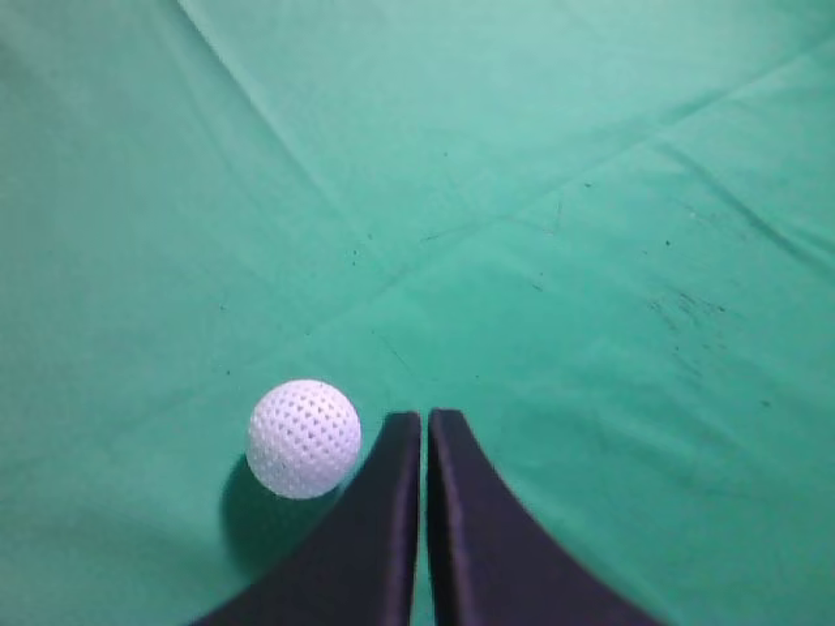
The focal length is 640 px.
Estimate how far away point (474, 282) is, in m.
0.308
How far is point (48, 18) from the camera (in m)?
0.316
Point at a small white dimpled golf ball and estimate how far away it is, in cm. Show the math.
Location: (305, 433)
Endpoints: (298, 499), (310, 379)
Span in pixels = √((310 - 298)² + (499 - 379)²) = 121 px
True span ≈ 4.0 cm
Depth = focal length × true span / span in pixels = 640 × 4.0 / 121 = 21.2 cm
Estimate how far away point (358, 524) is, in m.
0.079
